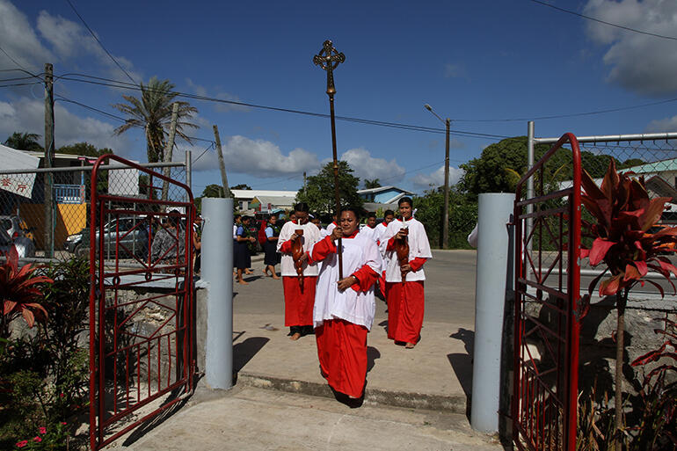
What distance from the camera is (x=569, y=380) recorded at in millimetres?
2502

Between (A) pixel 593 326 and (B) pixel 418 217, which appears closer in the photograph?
(A) pixel 593 326

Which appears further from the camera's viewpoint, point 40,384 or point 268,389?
point 268,389

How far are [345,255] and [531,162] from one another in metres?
1.93

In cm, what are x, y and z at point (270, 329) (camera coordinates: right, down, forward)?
(-103, 156, 690)

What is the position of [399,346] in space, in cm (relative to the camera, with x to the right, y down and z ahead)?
(79, 156, 589)

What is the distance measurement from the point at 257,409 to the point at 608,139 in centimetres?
385

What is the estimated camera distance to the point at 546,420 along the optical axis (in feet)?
13.0

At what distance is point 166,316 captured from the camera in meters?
5.02

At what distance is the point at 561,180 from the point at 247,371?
141 inches

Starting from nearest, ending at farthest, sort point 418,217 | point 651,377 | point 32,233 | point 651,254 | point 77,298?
point 651,254 < point 651,377 < point 77,298 < point 32,233 < point 418,217

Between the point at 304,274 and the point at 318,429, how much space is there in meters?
2.91

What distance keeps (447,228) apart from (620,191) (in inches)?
982

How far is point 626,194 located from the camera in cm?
274

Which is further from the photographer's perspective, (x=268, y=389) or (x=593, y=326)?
(x=268, y=389)

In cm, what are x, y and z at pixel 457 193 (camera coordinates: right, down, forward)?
(965, -256, 3709)

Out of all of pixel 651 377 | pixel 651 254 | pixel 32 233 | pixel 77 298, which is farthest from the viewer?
pixel 32 233

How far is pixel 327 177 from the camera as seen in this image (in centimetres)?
4531

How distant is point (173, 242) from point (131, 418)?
12.3ft

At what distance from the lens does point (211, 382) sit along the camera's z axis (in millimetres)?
4684

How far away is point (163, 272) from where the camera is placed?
6.05 m

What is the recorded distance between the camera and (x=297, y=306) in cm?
646

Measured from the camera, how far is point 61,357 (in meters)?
4.23
